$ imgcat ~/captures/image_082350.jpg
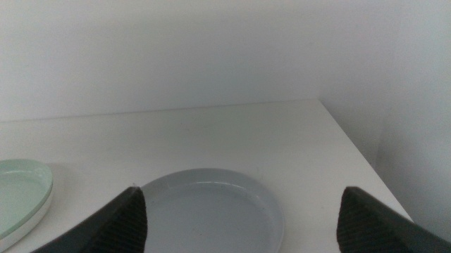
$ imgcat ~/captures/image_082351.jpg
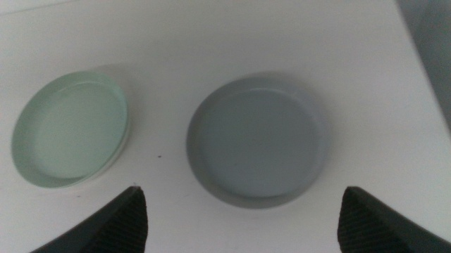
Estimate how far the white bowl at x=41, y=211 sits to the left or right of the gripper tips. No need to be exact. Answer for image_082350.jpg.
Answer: left 23 cm
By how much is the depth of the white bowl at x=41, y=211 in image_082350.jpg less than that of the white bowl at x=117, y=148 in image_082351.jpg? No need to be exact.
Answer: 7 cm
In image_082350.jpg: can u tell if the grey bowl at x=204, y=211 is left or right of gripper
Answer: left
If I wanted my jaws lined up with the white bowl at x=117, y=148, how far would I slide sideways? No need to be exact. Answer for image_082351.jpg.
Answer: left 16 cm
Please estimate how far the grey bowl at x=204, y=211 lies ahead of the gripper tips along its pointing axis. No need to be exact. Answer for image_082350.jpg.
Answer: 21 cm
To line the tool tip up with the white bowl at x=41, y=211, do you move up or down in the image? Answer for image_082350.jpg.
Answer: down
